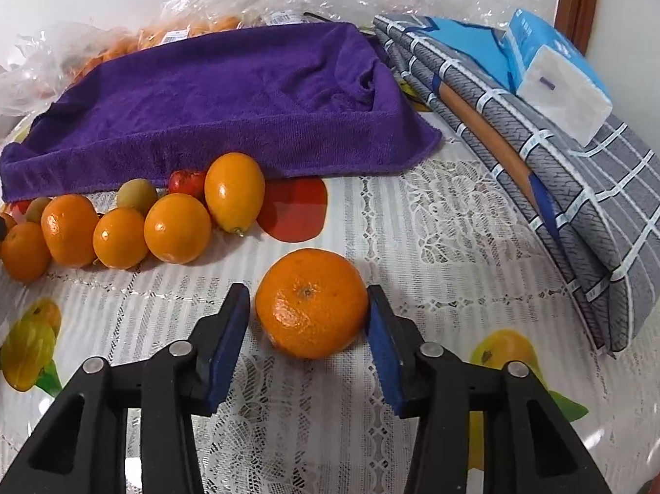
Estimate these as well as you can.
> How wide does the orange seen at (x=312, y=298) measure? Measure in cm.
3.9 cm
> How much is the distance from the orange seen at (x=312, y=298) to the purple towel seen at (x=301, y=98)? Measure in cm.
17.6 cm
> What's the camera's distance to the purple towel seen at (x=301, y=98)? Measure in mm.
226 mm
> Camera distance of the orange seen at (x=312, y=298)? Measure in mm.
98 mm
